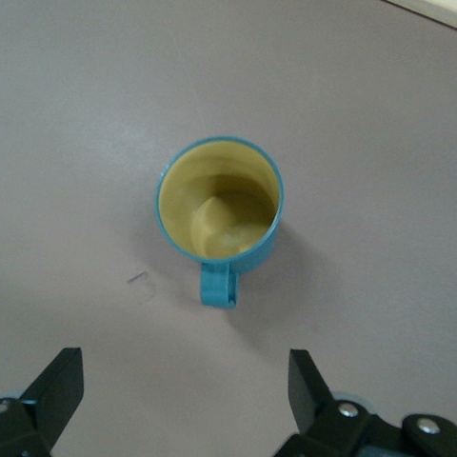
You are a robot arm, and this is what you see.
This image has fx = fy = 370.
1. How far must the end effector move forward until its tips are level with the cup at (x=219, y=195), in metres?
Approximately 0.171 metres
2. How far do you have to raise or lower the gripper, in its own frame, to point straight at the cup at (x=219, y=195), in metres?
0.080 metres up
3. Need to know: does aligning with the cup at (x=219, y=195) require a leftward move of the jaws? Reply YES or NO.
NO
